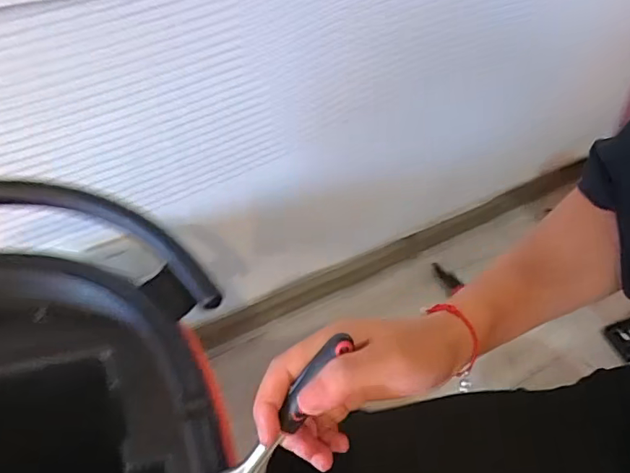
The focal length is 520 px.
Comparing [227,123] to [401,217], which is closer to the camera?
[227,123]

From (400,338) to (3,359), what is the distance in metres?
0.26

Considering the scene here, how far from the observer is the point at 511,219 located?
1335 millimetres

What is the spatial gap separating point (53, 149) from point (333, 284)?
60.6 centimetres

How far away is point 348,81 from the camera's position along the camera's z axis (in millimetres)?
894

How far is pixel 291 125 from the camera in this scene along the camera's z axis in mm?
885

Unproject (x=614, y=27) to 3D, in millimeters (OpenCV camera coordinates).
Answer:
(682, -476, 1129)

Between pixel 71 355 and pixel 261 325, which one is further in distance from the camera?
pixel 261 325

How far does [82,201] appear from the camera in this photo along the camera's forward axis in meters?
0.42

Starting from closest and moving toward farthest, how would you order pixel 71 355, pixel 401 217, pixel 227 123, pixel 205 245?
pixel 71 355 < pixel 227 123 < pixel 205 245 < pixel 401 217

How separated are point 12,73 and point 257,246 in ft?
1.49

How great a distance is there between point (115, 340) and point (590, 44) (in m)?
1.20

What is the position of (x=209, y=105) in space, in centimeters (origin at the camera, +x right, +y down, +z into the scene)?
(-14.9, -18.8, 79.9)

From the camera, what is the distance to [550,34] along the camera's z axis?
3.541 feet

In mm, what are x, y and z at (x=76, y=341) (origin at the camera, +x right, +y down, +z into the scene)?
(-161, 74, 376)

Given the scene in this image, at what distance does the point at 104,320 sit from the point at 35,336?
43mm

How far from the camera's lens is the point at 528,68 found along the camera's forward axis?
1.12 meters

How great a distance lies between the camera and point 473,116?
1126mm

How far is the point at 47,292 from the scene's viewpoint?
392 millimetres

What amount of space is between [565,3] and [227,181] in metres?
0.77

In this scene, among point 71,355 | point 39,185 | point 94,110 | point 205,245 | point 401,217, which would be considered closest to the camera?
point 71,355

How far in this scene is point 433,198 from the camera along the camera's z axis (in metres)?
1.20

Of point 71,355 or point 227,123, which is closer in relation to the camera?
point 71,355
